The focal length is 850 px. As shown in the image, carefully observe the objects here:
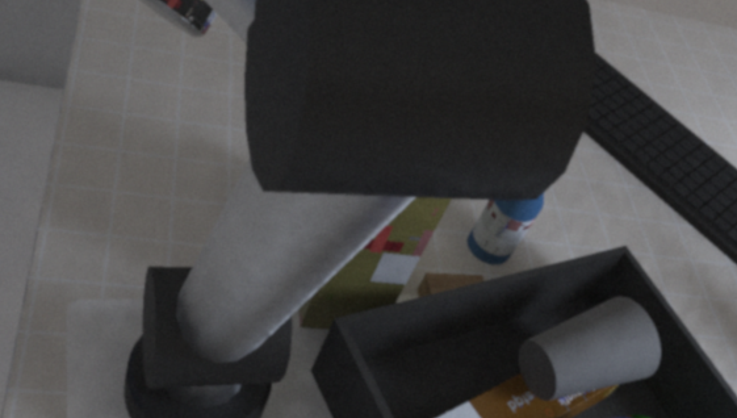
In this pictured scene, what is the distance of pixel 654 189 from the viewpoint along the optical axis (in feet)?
3.119

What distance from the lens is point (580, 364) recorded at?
2.114ft

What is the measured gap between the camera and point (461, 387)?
70.4cm

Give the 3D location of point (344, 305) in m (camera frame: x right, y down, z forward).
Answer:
(-0.019, 0.077, 0.682)

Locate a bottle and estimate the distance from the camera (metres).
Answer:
[502, 229], 0.775 metres

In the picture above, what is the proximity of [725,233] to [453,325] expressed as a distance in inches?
15.12

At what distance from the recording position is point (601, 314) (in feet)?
2.208

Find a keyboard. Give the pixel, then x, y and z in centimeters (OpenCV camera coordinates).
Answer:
(691,176), at (36.7, -3.6, 96.7)

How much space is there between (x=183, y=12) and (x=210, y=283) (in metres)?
0.298

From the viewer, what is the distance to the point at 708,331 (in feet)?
2.742

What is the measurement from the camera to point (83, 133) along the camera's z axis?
772 millimetres

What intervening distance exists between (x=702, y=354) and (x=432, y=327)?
227 mm

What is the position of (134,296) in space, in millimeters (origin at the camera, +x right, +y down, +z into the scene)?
(-185, 69, 676)

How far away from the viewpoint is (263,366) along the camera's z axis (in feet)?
1.801

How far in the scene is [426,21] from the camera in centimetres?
23.0
